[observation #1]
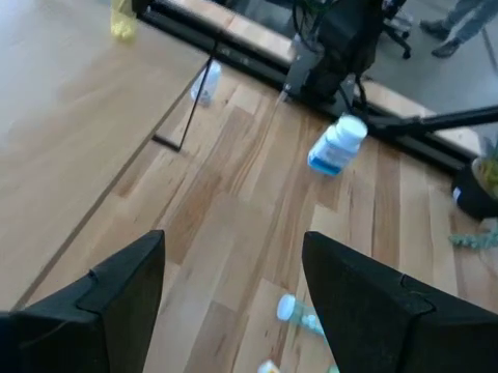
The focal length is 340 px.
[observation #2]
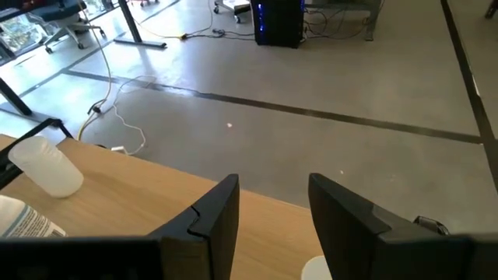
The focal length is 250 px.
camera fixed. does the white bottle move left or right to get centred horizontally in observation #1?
Left

